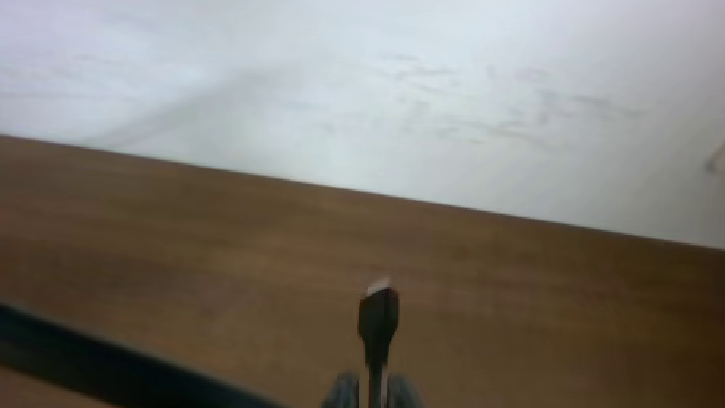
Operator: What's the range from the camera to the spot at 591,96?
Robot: The depth is 45.6 centimetres.
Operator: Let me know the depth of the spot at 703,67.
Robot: About 41.3 centimetres from the camera.
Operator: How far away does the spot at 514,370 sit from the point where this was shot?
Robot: Around 47.9 centimetres.
